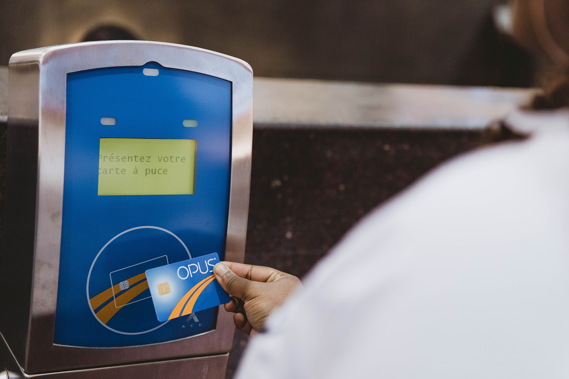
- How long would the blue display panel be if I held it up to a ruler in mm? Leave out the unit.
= 323
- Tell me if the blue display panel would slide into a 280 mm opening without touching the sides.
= yes
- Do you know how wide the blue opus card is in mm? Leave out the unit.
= 74
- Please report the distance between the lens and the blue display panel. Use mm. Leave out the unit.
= 769
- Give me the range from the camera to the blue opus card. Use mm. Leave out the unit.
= 759
